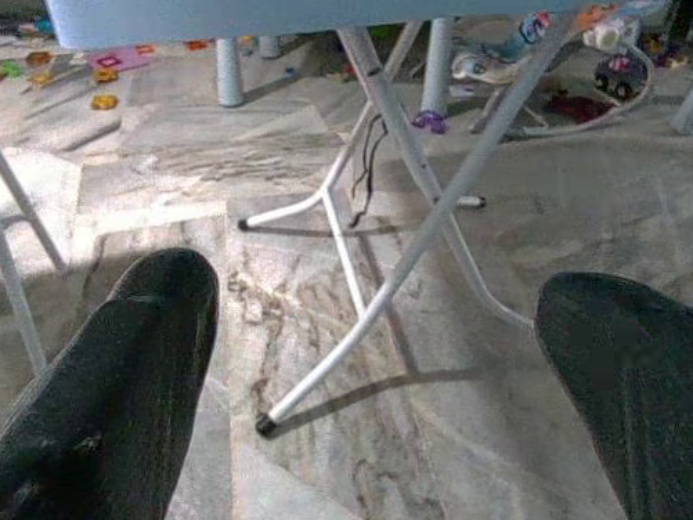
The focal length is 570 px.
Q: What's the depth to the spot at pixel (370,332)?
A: Looks like 1058 millimeters.
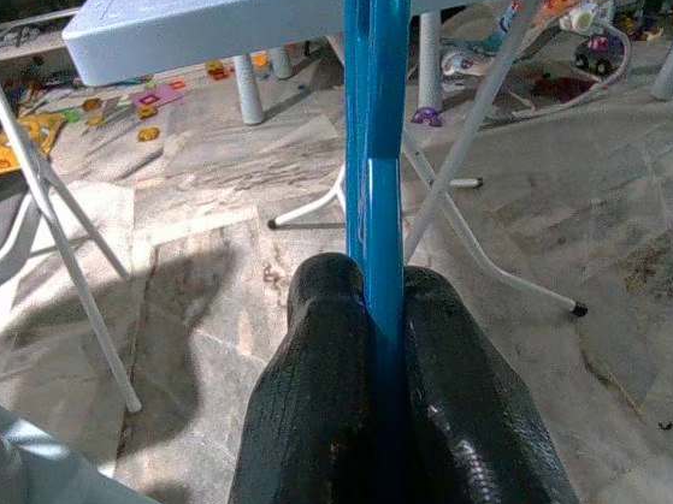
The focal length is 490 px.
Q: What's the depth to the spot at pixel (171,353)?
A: Looks like 1042 millimeters.
